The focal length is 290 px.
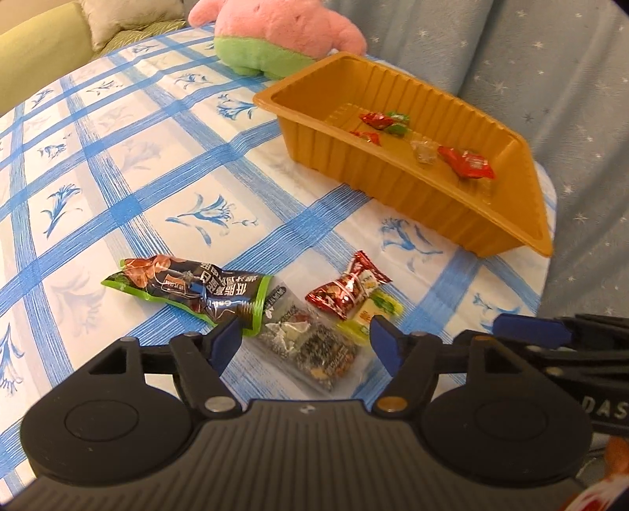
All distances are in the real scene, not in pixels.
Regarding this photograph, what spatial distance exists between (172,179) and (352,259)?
0.574 ft

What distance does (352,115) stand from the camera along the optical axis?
339mm

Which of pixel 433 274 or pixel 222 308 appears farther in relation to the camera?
pixel 433 274

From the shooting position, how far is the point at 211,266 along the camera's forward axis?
18.0 centimetres

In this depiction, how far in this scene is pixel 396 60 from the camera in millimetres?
502

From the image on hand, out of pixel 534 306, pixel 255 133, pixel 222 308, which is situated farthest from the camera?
pixel 255 133

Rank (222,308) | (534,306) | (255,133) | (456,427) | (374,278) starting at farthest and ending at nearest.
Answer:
(255,133), (534,306), (374,278), (222,308), (456,427)

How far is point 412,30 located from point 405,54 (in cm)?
5.6

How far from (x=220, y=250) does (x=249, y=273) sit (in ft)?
0.15

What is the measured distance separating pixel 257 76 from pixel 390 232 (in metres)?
0.31

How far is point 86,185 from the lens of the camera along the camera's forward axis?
22.7cm

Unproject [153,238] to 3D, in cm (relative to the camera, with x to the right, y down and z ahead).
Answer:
(-12.1, -0.8, 20.9)

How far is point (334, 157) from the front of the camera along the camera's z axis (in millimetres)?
236

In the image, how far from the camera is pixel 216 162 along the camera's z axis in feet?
0.86

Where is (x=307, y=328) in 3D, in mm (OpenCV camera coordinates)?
(0, 47, 168)

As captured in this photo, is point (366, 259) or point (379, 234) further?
point (379, 234)

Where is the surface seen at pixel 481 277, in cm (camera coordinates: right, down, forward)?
(15.7, 2.6, 22.9)

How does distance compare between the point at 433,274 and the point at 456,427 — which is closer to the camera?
the point at 456,427

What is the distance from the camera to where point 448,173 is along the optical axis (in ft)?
1.00

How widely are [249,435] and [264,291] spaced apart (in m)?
0.12

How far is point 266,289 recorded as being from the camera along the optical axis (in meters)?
0.17

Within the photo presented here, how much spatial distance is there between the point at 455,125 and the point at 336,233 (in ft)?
0.77

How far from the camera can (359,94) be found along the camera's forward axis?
34.5 cm
